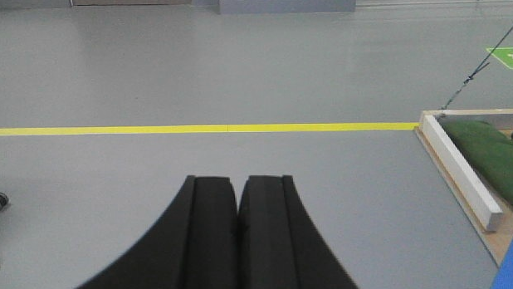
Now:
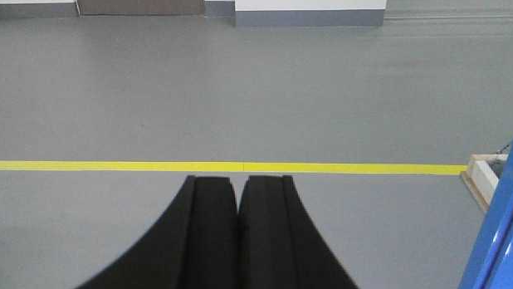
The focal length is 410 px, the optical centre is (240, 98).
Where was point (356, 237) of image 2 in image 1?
[322, 178]
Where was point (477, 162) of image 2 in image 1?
[426, 116]
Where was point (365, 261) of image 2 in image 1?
[329, 194]
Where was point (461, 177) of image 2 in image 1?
[414, 131]
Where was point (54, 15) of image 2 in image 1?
[48, 6]
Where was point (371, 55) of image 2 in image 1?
[344, 36]
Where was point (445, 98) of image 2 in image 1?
[406, 70]
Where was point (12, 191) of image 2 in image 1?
[22, 152]
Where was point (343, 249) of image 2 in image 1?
[311, 187]
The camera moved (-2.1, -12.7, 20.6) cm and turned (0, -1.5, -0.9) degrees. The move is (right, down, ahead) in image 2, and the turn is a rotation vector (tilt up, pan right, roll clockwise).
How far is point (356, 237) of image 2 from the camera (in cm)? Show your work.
Match in image 1: (322, 178)
Lens distortion: small
With the camera's turn undone = (322, 178) rotated by (0, 1.5, 0.9) degrees = (332, 180)
Parallax in y = 180 - 237 = -57 px
Pixels from centre = 180 - 98 = 82 px
Depth = (focal length × move down - pixels from centre × move ahead) / parallax = (410 × (-12.7) - 82 × 20.6) / (-57) = (-5207 - 1689.2) / (-57) = -6896.2 / (-57) = 121.0 cm
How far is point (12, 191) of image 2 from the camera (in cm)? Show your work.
Match in image 1: (22, 152)
Lens distortion: small
With the camera's turn undone = (22, 152) rotated by (0, 1.5, 0.9) degrees = (35, 148)
Parallax in y = 148 - 191 = -43 px
Pixels from centre = 148 - 98 = 50 px
Depth = (focal length × move down - pixels from centre × move ahead) / parallax = (410 × (-12.7) - 50 × 20.6) / (-43) = (-5207 - 1030) / (-43) = -6237 / (-43) = 145.0 cm
